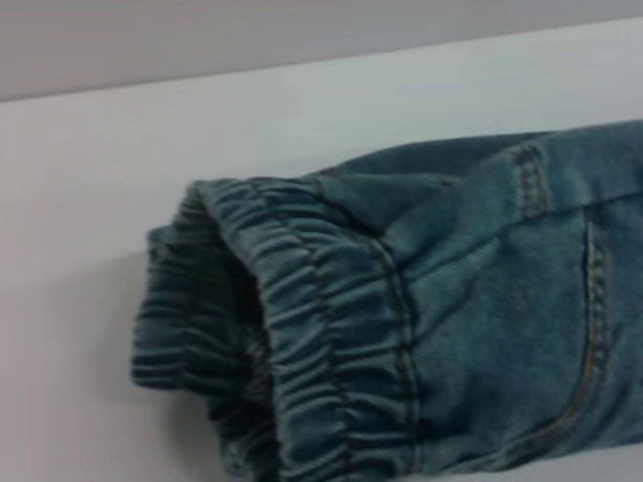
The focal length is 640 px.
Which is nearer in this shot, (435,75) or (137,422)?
(137,422)

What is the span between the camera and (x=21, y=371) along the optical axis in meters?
0.27

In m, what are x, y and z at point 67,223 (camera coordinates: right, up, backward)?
(-0.124, 0.009, -0.316)

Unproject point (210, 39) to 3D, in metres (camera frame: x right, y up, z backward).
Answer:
(-0.063, 0.115, -0.365)

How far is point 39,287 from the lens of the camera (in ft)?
0.96

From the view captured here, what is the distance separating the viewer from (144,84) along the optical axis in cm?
37.9

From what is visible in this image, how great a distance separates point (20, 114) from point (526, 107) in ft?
0.96

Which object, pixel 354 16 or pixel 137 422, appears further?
pixel 354 16

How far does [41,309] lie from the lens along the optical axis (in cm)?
28.6

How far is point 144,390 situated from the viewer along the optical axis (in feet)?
0.87

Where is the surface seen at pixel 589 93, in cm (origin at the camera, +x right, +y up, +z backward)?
(16.5, 9.1, -39.8)

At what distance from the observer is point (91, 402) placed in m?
0.26

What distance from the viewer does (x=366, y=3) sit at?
37.6 centimetres

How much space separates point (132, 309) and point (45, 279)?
4.4 cm

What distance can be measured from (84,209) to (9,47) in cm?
9.6

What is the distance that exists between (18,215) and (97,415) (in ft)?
0.38

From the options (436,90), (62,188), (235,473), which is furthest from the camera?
(436,90)

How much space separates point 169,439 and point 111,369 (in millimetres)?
41

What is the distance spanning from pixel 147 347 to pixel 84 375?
0.04 meters

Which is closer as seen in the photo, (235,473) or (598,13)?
(235,473)

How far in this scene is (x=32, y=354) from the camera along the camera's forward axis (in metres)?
0.27

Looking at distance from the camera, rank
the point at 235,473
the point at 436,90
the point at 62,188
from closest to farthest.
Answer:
the point at 235,473, the point at 62,188, the point at 436,90

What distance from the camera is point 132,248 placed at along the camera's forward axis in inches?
12.16
